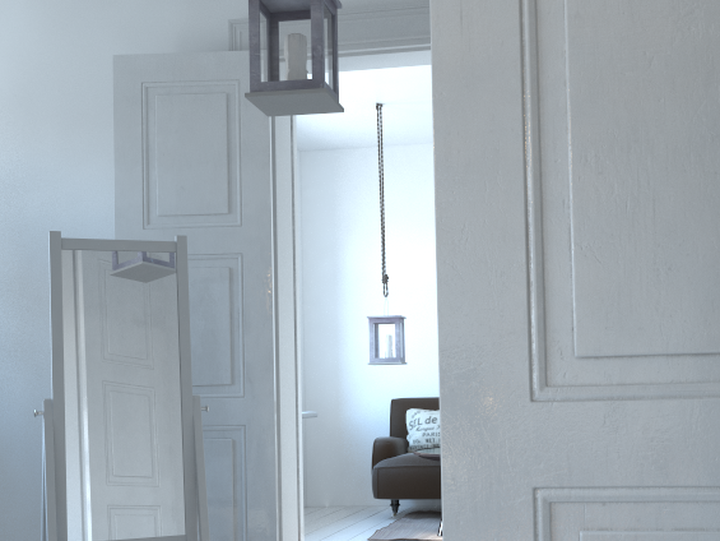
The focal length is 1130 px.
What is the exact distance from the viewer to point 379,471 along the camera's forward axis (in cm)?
777

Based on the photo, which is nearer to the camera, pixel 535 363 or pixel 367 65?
pixel 535 363

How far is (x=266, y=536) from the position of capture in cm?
467

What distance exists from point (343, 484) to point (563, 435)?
24.6 feet

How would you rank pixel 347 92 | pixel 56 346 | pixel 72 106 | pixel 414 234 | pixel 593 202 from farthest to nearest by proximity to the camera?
pixel 414 234 > pixel 347 92 > pixel 72 106 > pixel 56 346 > pixel 593 202

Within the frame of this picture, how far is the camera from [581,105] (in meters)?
1.49

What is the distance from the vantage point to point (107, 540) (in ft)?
13.0

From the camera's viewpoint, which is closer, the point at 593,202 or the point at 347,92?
the point at 593,202

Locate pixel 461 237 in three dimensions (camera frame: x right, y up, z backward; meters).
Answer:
(0.14, 0.04, -1.51)

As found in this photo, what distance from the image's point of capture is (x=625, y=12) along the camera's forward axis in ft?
4.87

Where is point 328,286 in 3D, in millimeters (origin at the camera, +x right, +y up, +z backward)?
(-248, -129, -8965)

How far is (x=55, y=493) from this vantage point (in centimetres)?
394

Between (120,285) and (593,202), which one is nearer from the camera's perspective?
(593,202)

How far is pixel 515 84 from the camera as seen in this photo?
4.95ft

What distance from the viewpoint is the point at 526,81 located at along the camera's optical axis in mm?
1509

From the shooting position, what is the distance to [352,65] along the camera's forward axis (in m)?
5.00

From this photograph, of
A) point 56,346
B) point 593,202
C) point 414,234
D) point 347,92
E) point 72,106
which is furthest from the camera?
point 414,234

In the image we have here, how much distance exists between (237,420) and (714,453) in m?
3.49

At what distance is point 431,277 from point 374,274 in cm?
46

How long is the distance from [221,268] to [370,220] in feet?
13.8

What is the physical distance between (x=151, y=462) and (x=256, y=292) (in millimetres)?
970

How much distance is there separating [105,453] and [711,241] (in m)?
3.01

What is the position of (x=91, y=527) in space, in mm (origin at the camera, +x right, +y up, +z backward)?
(-935, -896, -3962)
